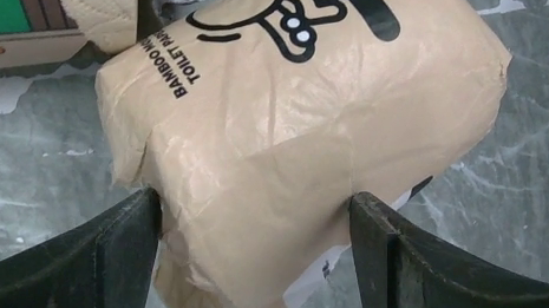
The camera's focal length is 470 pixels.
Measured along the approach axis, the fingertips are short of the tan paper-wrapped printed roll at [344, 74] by 2.1cm.
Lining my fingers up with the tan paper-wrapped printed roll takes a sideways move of 2.4cm right.
